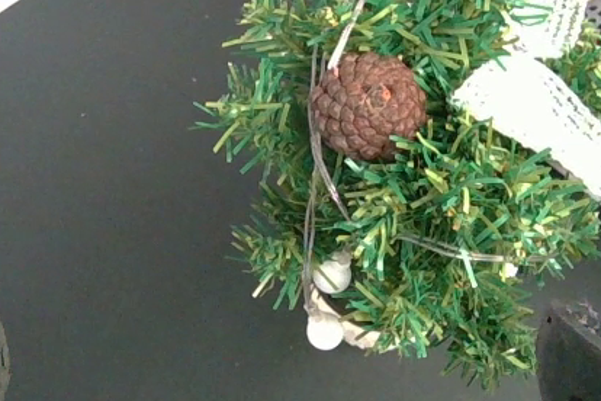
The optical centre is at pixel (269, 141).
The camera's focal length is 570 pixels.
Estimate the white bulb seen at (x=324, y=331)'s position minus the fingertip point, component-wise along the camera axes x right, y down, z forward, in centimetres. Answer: (2.2, 4.6, 14.1)
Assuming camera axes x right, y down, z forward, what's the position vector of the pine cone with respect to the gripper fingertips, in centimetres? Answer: (3.1, -4.6, 9.5)
